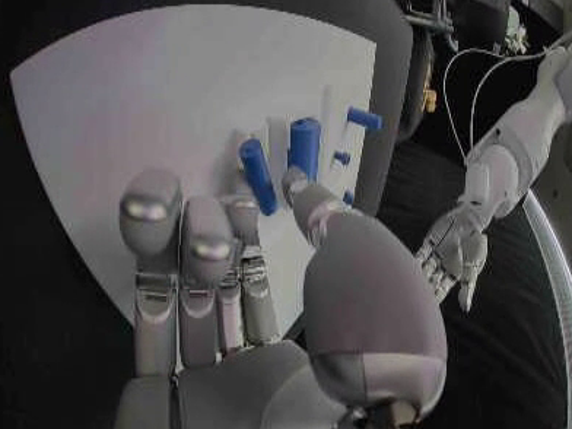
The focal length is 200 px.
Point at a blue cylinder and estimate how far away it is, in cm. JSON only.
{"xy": [253, 156], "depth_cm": 11.6}
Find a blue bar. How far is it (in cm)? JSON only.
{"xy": [366, 120], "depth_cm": 20.1}
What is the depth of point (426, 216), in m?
1.280
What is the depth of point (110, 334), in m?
0.102
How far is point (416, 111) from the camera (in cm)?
102.1
